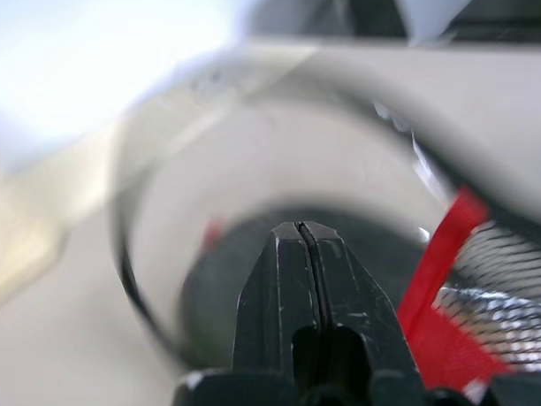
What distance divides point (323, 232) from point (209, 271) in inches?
7.66

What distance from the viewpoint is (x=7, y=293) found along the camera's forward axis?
27.9cm

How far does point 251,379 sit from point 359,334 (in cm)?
2.0

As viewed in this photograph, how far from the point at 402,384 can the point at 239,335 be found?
0.092 ft

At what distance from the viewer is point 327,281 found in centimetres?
6.7

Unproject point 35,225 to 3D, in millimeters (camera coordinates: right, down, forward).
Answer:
(-189, 18, 279)

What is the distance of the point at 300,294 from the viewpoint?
6.4 cm

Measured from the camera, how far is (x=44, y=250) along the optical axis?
290 millimetres

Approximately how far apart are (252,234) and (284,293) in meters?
0.221

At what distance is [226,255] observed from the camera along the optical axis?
272 millimetres

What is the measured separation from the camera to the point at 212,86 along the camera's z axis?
522mm

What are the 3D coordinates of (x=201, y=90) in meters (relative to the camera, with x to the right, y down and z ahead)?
(-0.105, -0.170, 0.530)

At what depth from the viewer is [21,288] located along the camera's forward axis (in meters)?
0.288

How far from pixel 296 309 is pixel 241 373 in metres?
0.015

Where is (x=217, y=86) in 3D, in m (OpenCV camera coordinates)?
(-0.080, -0.174, 0.522)

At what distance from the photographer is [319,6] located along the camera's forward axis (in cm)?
82.5

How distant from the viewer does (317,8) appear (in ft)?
2.696

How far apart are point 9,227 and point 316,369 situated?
0.954 feet
